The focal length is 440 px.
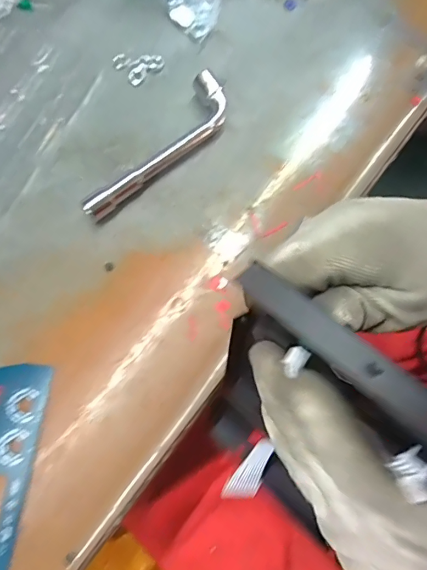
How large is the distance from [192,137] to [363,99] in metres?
0.158

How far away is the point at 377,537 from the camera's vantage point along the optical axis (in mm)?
170

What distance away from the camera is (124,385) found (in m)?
0.326

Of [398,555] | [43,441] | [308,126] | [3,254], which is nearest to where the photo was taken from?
[398,555]

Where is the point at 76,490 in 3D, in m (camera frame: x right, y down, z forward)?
(-0.099, 0.148, 0.301)

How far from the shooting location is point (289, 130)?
39.3cm

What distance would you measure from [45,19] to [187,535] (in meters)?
0.548

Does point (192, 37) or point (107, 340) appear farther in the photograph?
point (192, 37)

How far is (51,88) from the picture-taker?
0.398m

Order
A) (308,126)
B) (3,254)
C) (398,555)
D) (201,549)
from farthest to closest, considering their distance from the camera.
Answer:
(201,549)
(308,126)
(3,254)
(398,555)

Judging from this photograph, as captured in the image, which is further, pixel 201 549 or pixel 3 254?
pixel 201 549

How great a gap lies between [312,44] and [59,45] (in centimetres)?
23.3

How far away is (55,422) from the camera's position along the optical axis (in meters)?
0.313

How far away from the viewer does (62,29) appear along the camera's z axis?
0.418m

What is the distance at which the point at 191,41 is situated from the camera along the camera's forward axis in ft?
1.372

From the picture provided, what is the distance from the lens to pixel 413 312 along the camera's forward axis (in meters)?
0.203

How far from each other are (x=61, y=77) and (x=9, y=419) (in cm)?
30.4

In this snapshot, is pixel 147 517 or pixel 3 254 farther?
pixel 147 517

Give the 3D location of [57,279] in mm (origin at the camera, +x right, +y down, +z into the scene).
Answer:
(-127, -4, 350)

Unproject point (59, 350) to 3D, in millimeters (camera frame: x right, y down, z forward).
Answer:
(-121, 52, 332)

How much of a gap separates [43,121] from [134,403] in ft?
0.857

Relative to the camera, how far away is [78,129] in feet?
1.272

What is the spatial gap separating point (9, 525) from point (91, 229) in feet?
0.760
